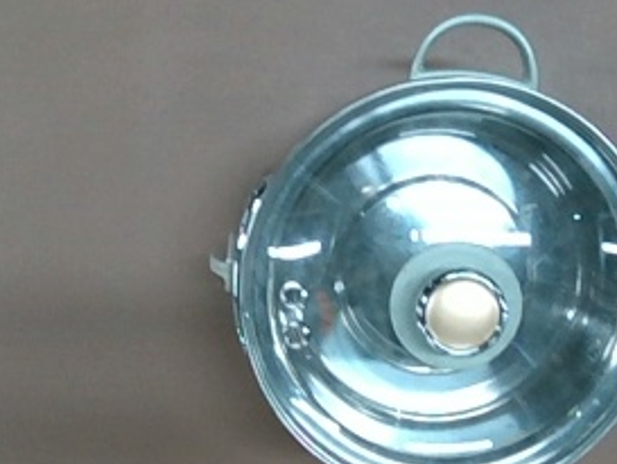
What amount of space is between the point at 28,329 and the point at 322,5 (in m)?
0.31

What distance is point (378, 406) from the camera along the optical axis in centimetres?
55.7

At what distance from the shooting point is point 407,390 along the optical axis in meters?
0.57

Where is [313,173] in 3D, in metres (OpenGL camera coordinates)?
(0.003, 0.033, -0.510)

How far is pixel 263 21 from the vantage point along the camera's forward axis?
612 mm

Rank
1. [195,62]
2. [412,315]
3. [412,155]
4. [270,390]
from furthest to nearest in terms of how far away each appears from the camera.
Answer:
1. [195,62]
2. [412,155]
3. [270,390]
4. [412,315]

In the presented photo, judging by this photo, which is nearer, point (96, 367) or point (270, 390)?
point (270, 390)

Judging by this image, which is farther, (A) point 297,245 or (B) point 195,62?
(B) point 195,62

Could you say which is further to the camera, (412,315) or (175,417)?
(175,417)

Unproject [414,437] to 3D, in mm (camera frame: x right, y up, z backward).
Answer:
(67, -130, -542)

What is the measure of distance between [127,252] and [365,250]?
174 millimetres

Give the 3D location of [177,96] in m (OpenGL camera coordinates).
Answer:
(-0.089, 0.092, -0.619)

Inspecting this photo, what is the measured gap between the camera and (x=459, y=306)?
436 millimetres

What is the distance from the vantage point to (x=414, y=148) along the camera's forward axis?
0.56 m

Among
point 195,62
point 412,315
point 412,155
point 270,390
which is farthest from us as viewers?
point 195,62

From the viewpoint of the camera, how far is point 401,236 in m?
0.58

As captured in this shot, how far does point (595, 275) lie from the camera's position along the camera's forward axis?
0.52 m

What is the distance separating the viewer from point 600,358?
1.675 feet

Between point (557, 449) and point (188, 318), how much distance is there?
27.6 centimetres

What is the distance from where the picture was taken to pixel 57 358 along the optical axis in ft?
2.10

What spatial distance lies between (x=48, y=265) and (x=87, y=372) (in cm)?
8.1

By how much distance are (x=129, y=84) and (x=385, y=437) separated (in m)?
0.30

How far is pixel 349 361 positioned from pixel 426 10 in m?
0.24
